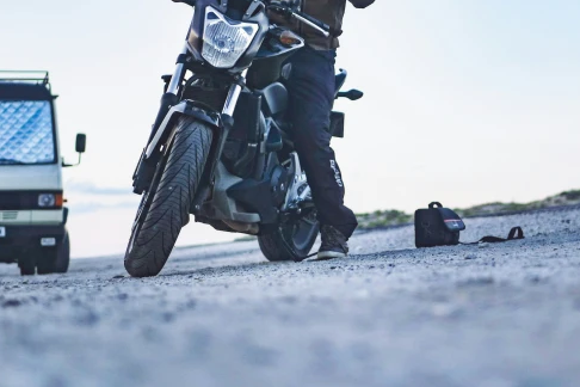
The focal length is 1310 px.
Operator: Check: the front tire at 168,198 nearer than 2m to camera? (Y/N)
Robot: N.
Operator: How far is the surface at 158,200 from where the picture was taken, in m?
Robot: 4.614m.
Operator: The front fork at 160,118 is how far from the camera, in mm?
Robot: 4839mm.
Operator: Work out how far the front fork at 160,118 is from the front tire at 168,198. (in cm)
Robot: 37.1cm.
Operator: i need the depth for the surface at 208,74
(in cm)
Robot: 497.3cm.
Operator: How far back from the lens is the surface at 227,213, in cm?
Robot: 505.7cm.
